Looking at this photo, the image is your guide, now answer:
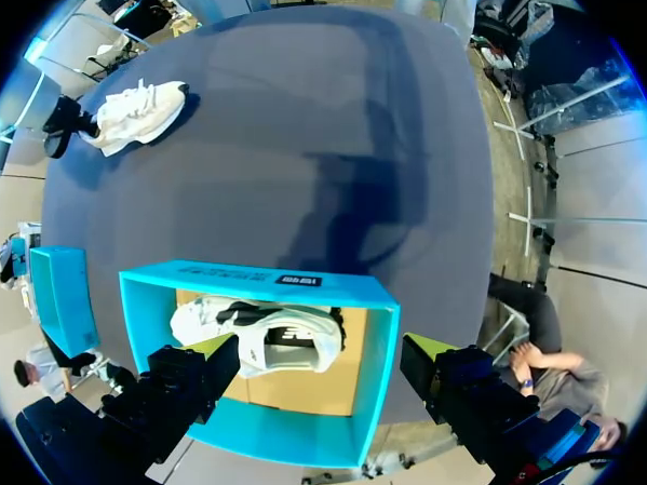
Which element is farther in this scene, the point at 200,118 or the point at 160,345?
the point at 200,118

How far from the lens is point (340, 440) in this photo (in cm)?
29.1

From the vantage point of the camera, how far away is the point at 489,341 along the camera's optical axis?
1066mm

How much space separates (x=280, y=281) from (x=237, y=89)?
1.234 feet

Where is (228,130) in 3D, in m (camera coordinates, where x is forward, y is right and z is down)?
(0.355, -0.172, -0.206)

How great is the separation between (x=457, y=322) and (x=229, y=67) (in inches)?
27.00

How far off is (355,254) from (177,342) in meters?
0.384

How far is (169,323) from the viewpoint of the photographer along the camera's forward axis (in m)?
0.336

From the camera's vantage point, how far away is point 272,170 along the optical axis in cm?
35.5

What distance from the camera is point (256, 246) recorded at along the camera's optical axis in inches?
14.19

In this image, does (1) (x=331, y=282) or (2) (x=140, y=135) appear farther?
(2) (x=140, y=135)

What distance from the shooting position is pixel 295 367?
0.262 m

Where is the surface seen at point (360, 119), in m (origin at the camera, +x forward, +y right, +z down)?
(0.346, 0.063, -0.210)

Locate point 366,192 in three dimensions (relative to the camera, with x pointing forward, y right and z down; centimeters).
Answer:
(35.1, 6.8, -7.9)

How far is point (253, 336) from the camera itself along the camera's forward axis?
0.842ft

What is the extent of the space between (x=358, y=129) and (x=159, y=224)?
1.352 ft

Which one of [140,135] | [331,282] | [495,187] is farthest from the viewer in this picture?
[495,187]

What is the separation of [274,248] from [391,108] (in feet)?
1.042

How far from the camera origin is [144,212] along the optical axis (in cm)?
36.9

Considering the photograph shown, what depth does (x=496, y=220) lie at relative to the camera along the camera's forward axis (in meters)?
1.069

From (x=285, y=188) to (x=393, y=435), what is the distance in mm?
1804

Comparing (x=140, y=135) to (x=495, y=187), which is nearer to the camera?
(x=140, y=135)

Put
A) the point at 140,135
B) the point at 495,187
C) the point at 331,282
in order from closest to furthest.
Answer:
the point at 331,282, the point at 140,135, the point at 495,187
